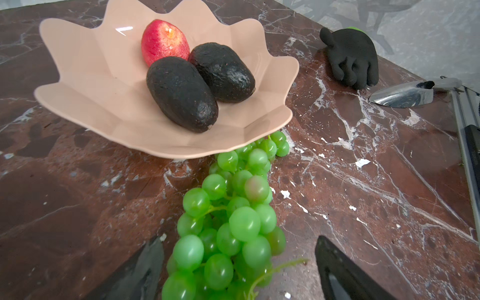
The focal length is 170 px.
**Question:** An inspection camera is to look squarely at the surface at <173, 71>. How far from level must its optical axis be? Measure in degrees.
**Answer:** About 79°

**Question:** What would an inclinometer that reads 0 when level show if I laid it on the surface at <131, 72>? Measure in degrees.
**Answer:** About 32°

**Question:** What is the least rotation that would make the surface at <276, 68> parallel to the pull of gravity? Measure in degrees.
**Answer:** About 40°

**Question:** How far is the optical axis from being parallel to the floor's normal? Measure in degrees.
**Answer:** About 36°

